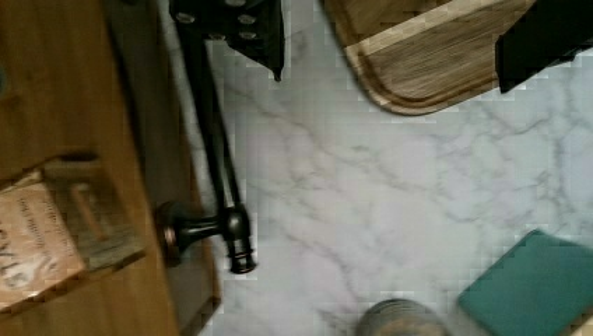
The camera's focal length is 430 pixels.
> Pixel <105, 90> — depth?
Pixel <105, 90> sits about 30.8 centimeters away.
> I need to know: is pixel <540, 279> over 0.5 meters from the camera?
Nope.
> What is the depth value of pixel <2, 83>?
Close to 31.2 centimeters.
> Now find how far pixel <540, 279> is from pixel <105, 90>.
Roughly 37.6 centimeters.
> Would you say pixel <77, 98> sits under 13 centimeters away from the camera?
Nope.
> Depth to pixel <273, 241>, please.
43.9 centimeters or so.
